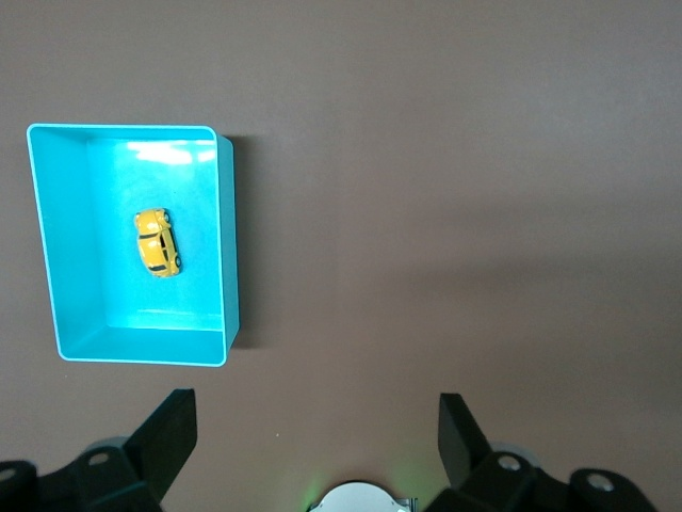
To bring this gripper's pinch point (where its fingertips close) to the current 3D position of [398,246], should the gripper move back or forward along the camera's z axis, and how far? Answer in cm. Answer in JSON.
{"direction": "forward", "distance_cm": 46.5}

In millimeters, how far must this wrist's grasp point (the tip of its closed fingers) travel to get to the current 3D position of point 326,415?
567

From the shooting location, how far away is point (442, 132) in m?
0.59

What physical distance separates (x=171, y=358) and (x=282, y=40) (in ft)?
1.55

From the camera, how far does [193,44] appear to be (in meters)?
0.57

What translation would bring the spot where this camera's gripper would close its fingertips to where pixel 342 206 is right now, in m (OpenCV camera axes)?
(0.008, -0.143, 0.455)

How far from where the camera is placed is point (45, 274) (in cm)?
65.6

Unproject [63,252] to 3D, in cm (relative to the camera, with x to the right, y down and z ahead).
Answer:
(-39.4, -1.2, 57.4)

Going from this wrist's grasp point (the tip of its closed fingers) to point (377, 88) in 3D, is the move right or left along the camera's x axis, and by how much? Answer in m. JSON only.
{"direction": "right", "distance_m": 0.057}

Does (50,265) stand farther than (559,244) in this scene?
No

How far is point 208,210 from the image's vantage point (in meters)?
0.63

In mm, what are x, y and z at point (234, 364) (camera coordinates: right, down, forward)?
(-180, 171, 680)

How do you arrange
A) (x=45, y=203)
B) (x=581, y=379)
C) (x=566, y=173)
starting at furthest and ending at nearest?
(x=581, y=379), (x=566, y=173), (x=45, y=203)

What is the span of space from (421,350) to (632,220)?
0.37m

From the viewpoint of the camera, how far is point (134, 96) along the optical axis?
1.945ft

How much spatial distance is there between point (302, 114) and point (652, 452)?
0.80 metres

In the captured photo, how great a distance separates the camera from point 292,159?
1.988 feet

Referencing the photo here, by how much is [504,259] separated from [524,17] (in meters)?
0.34

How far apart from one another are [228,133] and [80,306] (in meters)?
0.34

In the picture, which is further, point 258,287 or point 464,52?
point 258,287

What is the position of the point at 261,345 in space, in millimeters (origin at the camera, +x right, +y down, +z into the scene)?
(-134, 137, 671)

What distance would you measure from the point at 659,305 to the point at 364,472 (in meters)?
0.55

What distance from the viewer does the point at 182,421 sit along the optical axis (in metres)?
0.14

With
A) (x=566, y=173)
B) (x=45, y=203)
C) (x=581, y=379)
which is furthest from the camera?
(x=581, y=379)

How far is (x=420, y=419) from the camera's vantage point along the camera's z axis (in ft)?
2.27

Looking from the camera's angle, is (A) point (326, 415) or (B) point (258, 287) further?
(A) point (326, 415)

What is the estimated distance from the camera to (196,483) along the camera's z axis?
0.73 meters
